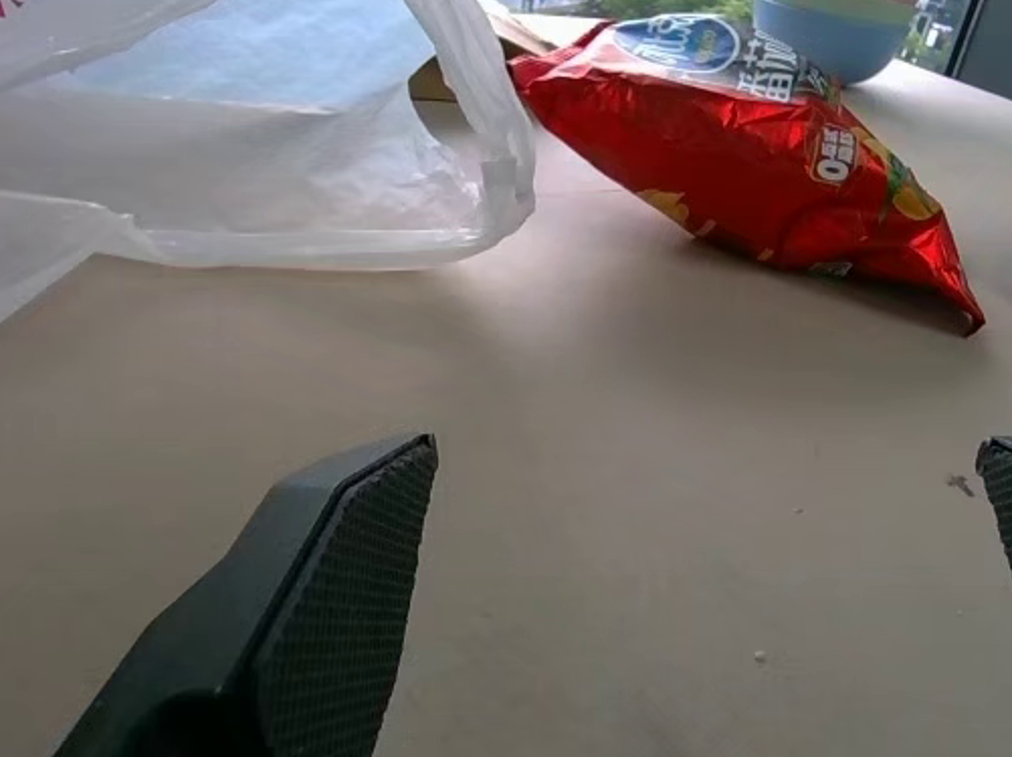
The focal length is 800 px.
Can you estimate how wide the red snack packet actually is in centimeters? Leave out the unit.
7.7
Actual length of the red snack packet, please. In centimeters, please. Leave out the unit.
19.0
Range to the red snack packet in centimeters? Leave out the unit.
29.5
